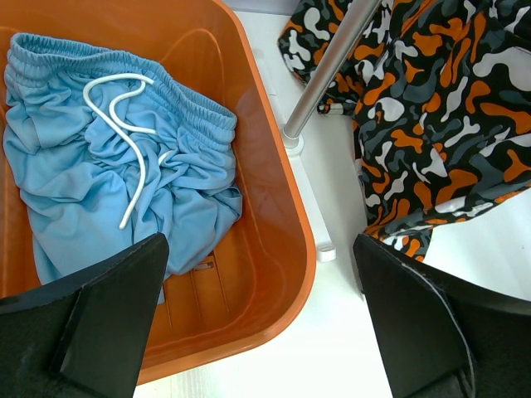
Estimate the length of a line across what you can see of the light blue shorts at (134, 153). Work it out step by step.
Physical size ≈ 24.6 cm
Edges: (6, 159), (233, 150)
Size in the image = √((233 − 6)² + (159 − 150)²) = 227 px
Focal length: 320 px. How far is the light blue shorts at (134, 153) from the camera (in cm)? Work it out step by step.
Distance from the camera = focal length × physical size / size in the image = 320 × 24.6 / 227 = 34.7 cm
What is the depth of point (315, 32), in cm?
58.1
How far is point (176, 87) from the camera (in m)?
0.396
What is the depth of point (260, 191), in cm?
34.9
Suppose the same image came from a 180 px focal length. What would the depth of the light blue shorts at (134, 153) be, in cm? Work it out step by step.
Distance from the camera = focal length × physical size / size in the image = 180 × 24.6 / 227 = 19.5 cm
